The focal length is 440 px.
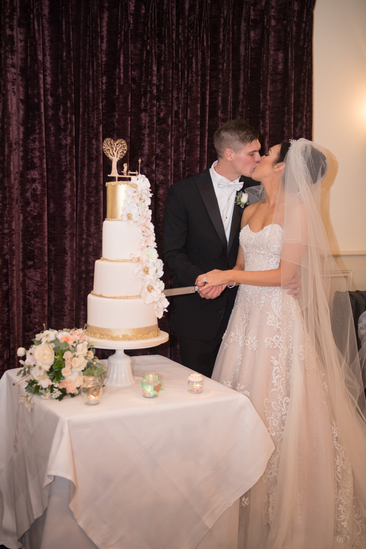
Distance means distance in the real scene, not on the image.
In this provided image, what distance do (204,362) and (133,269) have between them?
122 cm

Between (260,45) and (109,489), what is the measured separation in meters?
3.33

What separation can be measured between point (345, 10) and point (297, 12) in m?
0.54

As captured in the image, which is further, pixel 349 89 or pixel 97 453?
pixel 349 89

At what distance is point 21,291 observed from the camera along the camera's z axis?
300cm

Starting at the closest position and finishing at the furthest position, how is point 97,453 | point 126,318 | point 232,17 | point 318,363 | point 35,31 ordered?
point 97,453 < point 126,318 < point 318,363 < point 35,31 < point 232,17

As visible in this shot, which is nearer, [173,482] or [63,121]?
[173,482]

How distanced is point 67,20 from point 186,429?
106 inches

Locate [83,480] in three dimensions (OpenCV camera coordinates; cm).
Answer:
(-35, 72, 154)

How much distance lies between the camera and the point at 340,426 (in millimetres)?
2219

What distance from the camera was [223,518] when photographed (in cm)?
180

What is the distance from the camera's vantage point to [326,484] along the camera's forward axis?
207cm

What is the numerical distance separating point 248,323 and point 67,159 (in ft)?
5.42

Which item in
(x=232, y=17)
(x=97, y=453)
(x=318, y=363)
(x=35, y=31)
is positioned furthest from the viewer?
(x=232, y=17)

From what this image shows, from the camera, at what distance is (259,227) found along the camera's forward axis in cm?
250

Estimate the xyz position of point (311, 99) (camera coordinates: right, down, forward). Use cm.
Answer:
(107, -146, 368)

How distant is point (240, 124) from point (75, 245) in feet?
4.52

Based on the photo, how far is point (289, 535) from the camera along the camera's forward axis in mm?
1995

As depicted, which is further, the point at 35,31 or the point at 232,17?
the point at 232,17

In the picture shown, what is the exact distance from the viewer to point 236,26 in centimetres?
342

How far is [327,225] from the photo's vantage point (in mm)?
2699

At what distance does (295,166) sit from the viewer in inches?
91.8

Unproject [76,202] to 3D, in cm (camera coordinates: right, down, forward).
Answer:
(-75, -51, 312)
